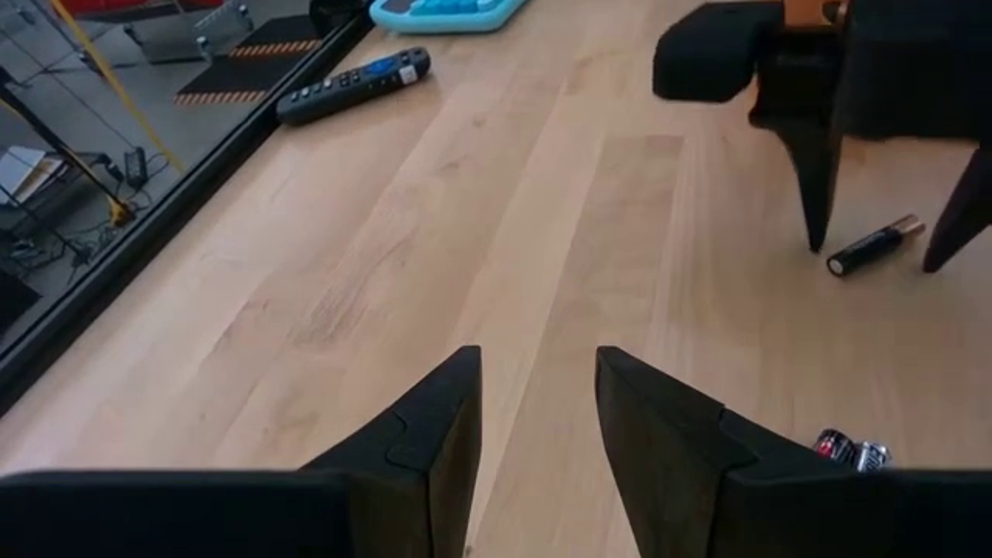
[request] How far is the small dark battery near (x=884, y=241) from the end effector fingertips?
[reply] 20.0 cm
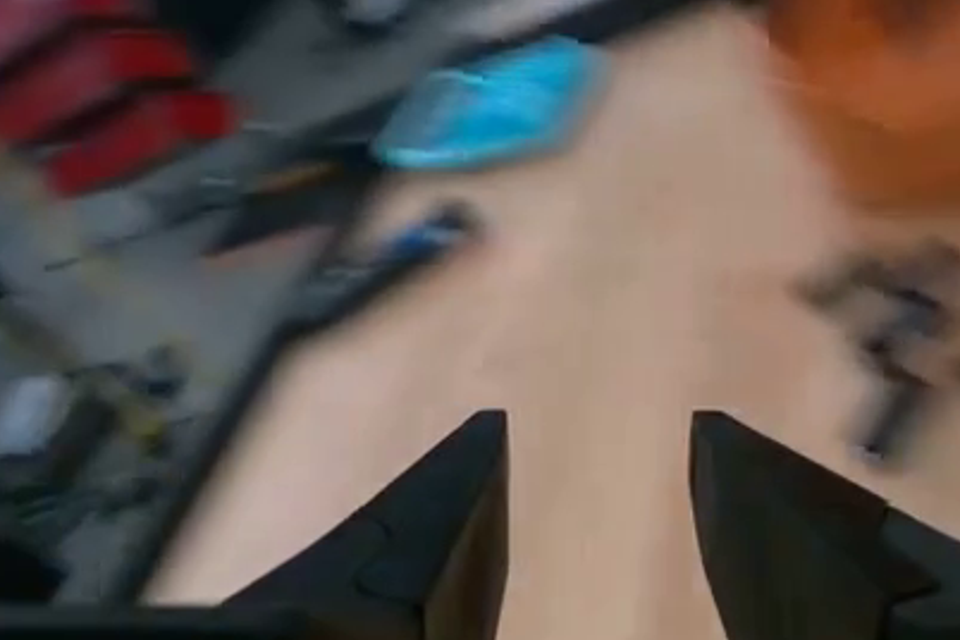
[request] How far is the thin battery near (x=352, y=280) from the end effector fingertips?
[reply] 42.8 cm
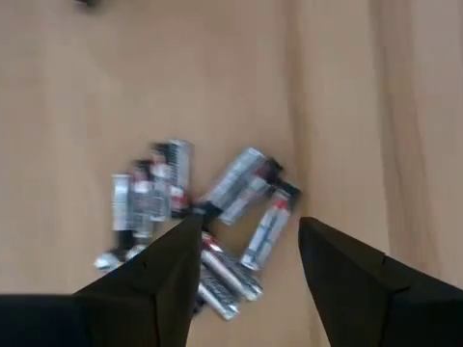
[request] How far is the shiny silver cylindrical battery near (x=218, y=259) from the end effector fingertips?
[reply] 6.2 cm
